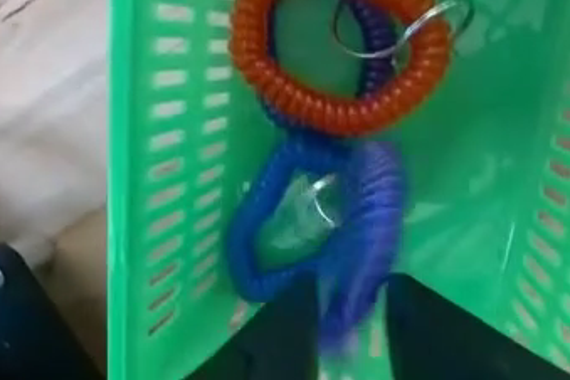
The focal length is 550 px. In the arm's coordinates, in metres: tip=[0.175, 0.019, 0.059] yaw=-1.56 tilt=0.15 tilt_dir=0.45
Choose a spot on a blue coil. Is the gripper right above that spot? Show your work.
Blue coil: pixel (263, 237)
Where the gripper would land: (344, 232)
Error right in the picture ~ -0.024 m
Error up in the picture ~ -0.004 m
Picture right, in the arm's axes = (cos(yaw), sin(yaw)) = (cos(-1.56), sin(-1.56)) = (0.011, -1.000)
Picture up, in the arm's axes = (-sin(yaw), cos(yaw)) = (1.000, 0.011)
Move = error right * picture right + error up * picture up = -0.024 * (0.011, -1.000) + (-0.004) * (1.000, 0.011) = (-0.004, 0.024) m
New position = tip + move = (0.175, 0.019) + (-0.004, 0.024) = (0.171, 0.043) m
Distance to move = sqrt((-0.004)**2 + 0.024**2) = 0.024 m
Lined up (within 0.02 m)? 0.024 >= 0.02, so no
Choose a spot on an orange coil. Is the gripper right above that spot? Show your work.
Orange coil: pixel (337, 34)
Where the gripper would land: (344, 232)
Error right in the picture ~ -0.002 m
Error up in the picture ~ 0.056 m
Picture right, in the arm's axes = (cos(yaw), sin(yaw)) = (cos(-1.56), sin(-1.56)) = (0.011, -1.000)
Picture up, in the arm's axes = (-sin(yaw), cos(yaw)) = (1.000, 0.011)
Move = error right * picture right + error up * picture up = -0.002 * (0.011, -1.000) + 0.056 * (1.000, 0.011) = (0.056, 0.003) m
New position = tip + move = (0.175, 0.019) + (0.056, 0.003) = (0.231, 0.022) m
Distance to move = sqrt(0.056**2 + 0.003**2) = 0.056 m
Lined up (within 0.02 m)? 0.056 >= 0.02, so no
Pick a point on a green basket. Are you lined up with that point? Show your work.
Green basket: pixel (145, 152)
Where the gripper would land: (344, 232)
Error right in the picture ~ -0.044 m
Error up in the picture ~ 0.028 m
Picture right, in the arm's axes = (cos(yaw), sin(yaw)) = (cos(-1.56), sin(-1.56)) = (0.011, -1.000)
Picture up, in the arm's axes = (-sin(yaw), cos(yaw)) = (1.000, 0.011)
Move = error right * picture right + error up * picture up = -0.044 * (0.011, -1.000) + 0.028 * (1.000, 0.011) = (0.028, 0.044) m
New position = tip + move = (0.175, 0.019) + (0.028, 0.044) = (0.203, 0.063) m
Distance to move = sqrt(0.028**2 + 0.044**2) = 0.052 m
Lined up (within 0.02 m)? 0.052 >= 0.02, so no
